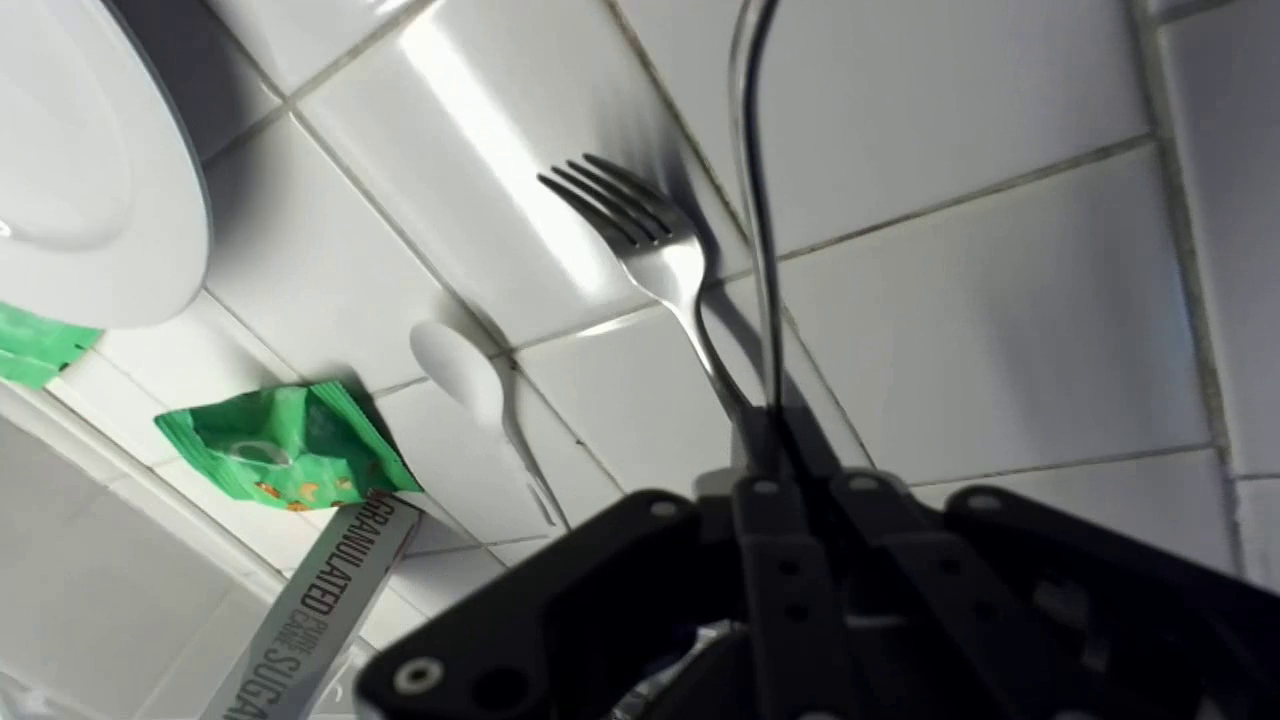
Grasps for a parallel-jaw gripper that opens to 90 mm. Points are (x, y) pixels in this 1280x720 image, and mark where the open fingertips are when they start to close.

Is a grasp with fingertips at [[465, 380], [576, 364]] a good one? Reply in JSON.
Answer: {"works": false, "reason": "finger_hits_object"}

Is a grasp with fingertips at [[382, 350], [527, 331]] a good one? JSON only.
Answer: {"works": true}

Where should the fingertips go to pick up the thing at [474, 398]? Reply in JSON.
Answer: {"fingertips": [[434, 391], [533, 369]]}

